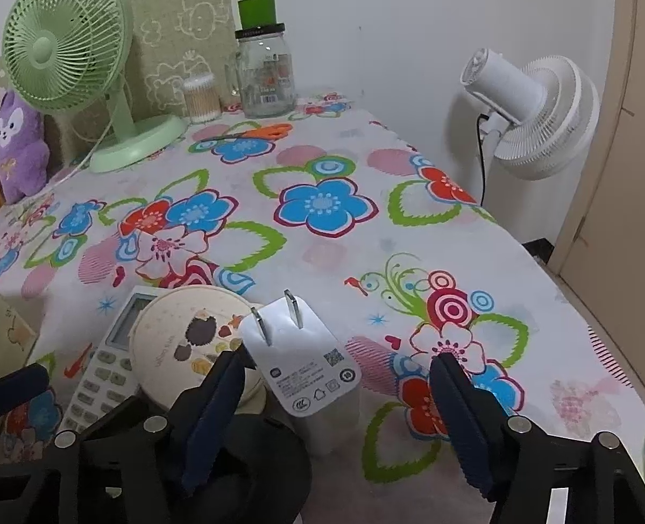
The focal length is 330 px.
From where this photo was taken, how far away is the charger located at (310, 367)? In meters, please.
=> I'd estimate 0.103m.
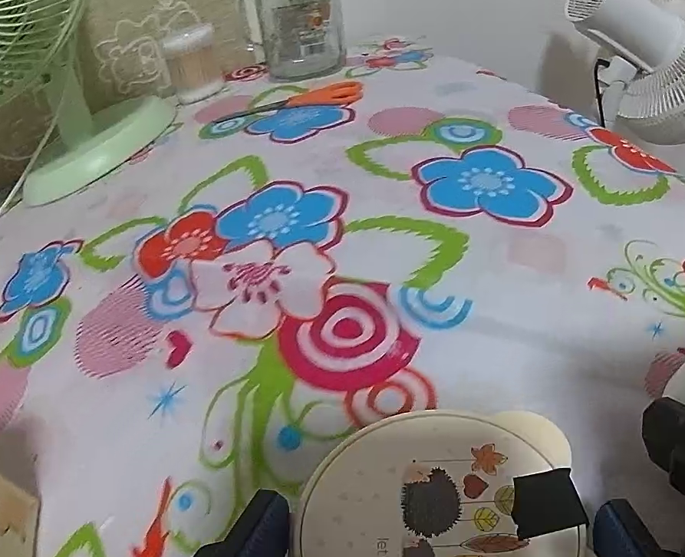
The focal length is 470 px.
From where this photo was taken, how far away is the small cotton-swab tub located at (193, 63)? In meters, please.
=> I'd estimate 0.435m.
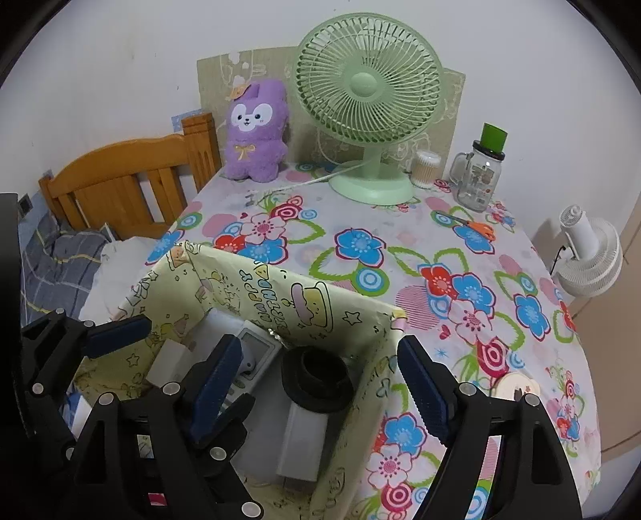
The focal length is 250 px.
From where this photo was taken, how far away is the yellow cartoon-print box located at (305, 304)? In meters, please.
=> I'd estimate 0.178m.
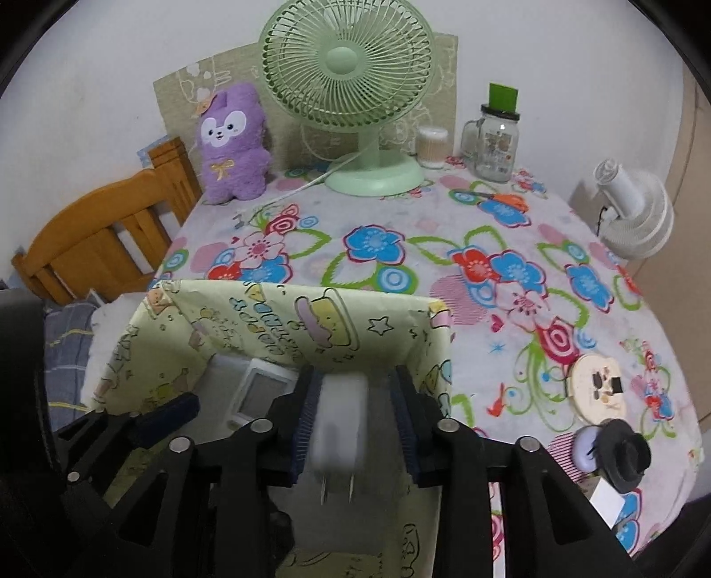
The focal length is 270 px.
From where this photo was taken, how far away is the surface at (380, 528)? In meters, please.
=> I'd estimate 0.132m.
